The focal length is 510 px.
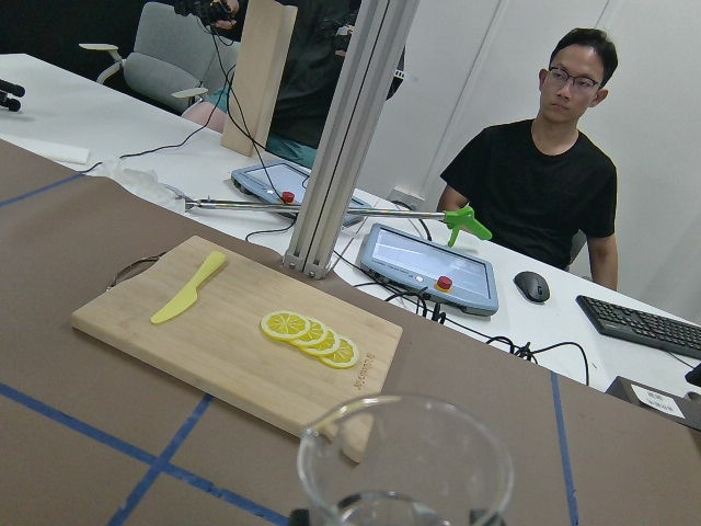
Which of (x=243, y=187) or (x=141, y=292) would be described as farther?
(x=243, y=187)

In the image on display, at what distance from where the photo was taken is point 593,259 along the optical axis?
5.488 ft

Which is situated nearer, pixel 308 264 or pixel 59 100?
pixel 308 264

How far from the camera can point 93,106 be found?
53.44 inches

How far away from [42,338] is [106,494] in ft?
0.65

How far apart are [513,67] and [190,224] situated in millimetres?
2019

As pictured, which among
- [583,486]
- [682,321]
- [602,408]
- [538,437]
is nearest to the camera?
[583,486]

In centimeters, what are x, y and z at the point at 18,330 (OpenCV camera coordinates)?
(-33.9, 7.0, 51.3)

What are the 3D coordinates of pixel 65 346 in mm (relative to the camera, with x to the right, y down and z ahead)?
(-291, 87, 513)

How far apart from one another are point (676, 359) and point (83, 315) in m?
1.21

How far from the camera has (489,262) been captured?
47.35 inches

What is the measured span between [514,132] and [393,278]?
0.89 meters

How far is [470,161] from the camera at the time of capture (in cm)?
168.1

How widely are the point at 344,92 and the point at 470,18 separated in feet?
6.43

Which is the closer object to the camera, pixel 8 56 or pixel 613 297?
pixel 613 297

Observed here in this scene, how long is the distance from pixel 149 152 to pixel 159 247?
606mm

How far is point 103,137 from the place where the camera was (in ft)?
3.99

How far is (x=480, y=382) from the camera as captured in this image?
67.6 centimetres

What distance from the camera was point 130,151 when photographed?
47.21 inches

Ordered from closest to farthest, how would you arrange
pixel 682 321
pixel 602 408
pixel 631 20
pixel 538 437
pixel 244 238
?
pixel 538 437
pixel 602 408
pixel 244 238
pixel 682 321
pixel 631 20

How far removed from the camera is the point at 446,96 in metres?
2.46

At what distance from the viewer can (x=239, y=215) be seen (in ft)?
3.55

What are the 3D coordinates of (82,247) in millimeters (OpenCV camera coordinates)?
(-352, -19, 661)
